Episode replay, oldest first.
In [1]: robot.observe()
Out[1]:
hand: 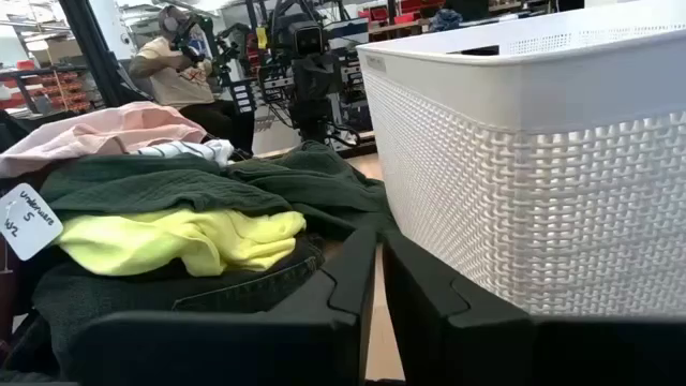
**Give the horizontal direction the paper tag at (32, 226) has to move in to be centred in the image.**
Right.

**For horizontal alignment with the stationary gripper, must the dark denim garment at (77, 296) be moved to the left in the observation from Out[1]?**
No.

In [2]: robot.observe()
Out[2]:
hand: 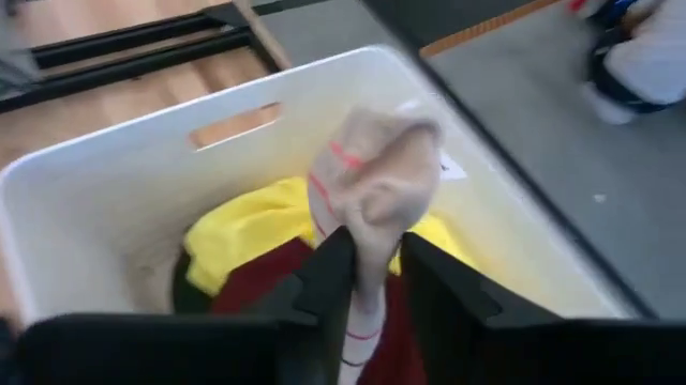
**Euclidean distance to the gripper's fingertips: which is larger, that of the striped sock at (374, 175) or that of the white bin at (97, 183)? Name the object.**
The white bin.

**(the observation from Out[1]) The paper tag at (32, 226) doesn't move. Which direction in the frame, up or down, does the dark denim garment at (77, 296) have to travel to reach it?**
Up.

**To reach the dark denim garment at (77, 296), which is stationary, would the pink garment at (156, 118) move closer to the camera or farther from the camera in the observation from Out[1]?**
Closer.

